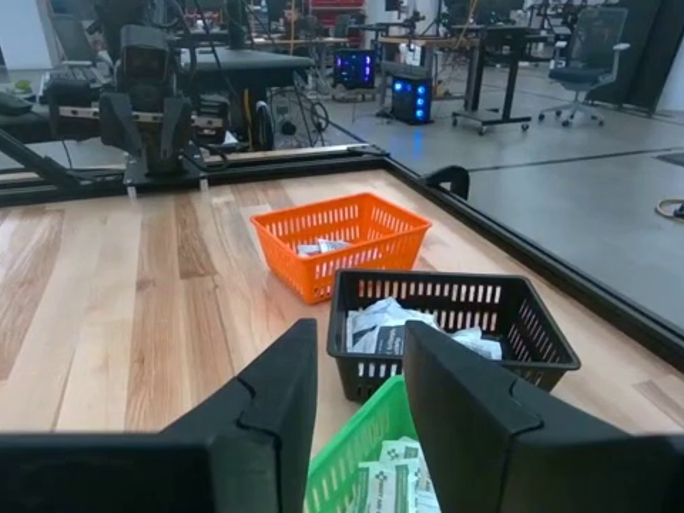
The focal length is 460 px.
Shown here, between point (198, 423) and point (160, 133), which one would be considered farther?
point (160, 133)

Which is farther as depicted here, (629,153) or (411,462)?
(629,153)

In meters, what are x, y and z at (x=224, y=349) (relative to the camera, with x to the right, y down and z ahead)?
(-0.092, 0.073, 0.357)

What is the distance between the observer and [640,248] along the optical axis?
201.8 cm

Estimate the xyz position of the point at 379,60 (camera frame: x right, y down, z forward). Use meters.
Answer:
(0.297, -1.569, 3.718)

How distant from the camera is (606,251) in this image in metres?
1.96

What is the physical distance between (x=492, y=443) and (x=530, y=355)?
30.4 centimetres

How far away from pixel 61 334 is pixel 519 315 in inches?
14.60

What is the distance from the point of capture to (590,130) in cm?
360.4

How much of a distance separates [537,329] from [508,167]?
9.193 feet

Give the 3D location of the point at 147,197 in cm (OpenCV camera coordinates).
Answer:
(-28.2, -8.6, 65.4)

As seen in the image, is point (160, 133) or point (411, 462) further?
point (160, 133)

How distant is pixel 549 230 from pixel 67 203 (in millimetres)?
1976

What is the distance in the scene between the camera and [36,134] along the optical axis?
1120 mm

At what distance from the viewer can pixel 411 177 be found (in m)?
0.73

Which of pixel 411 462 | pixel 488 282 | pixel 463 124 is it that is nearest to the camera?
pixel 411 462

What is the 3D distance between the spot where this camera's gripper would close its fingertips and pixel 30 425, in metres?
0.28

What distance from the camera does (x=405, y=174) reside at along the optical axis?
74.9 centimetres

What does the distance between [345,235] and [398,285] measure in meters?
0.17

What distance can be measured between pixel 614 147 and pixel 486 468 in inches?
146.12

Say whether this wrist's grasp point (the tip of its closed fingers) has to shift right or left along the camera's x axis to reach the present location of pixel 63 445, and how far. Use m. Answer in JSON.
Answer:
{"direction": "left", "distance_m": 0.026}

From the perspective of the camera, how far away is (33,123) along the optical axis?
1105 mm

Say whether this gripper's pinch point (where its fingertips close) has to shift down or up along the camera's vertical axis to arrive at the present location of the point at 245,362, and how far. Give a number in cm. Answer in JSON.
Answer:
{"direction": "down", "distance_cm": 6.1}

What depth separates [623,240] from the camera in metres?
2.08

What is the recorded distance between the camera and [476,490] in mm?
70

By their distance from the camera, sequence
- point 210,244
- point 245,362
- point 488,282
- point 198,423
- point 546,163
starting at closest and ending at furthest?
point 198,423 < point 245,362 < point 488,282 < point 210,244 < point 546,163

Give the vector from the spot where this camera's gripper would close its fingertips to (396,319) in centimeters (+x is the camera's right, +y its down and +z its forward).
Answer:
(3.5, 2.8, 23.5)
